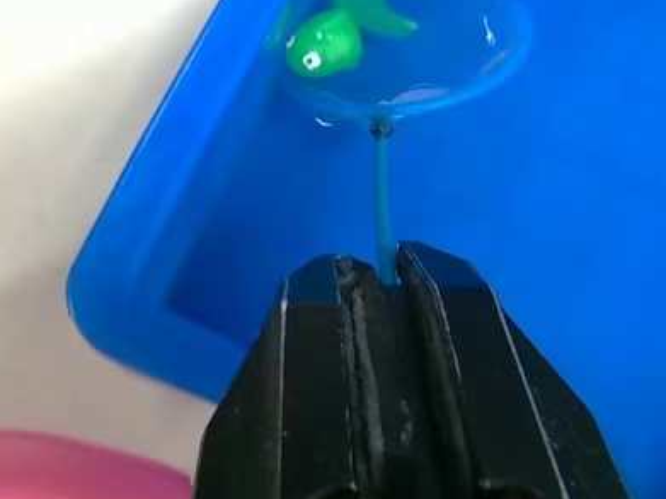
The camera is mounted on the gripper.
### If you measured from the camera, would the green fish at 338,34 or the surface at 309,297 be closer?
The surface at 309,297

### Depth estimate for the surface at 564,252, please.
20.2 centimeters

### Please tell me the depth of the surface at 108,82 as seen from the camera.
19.3 centimeters

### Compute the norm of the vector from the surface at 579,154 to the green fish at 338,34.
8.9 centimeters

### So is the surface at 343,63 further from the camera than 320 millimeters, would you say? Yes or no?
No

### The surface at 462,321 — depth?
6.9 centimeters

